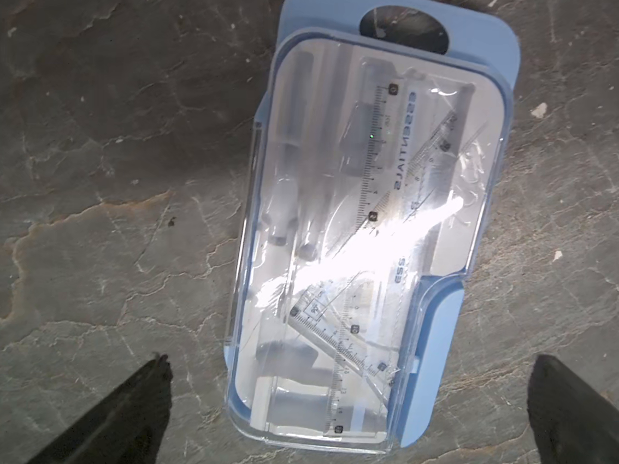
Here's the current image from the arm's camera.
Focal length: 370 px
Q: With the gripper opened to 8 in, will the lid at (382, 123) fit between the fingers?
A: yes
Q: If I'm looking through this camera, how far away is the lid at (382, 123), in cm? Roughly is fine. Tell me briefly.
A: The range from the camera to the lid at (382, 123) is 15 cm.
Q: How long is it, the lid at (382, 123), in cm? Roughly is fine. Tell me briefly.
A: Along its longest axis, the lid at (382, 123) measures 18 cm.
